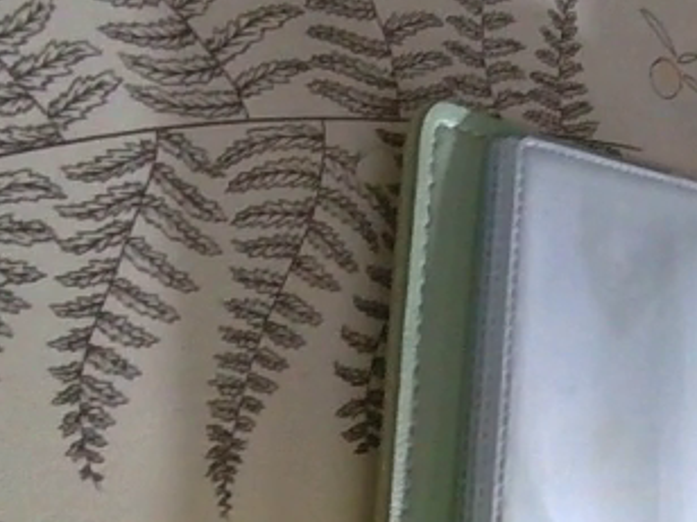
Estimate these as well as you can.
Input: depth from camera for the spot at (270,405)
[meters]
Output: 0.124 m
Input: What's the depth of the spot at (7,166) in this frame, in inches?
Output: 4.4 in
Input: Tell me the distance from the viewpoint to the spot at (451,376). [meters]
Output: 0.128 m
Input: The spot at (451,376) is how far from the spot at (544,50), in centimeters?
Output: 6.2 cm
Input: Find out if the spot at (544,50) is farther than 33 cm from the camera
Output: no
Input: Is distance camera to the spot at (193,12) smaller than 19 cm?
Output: yes
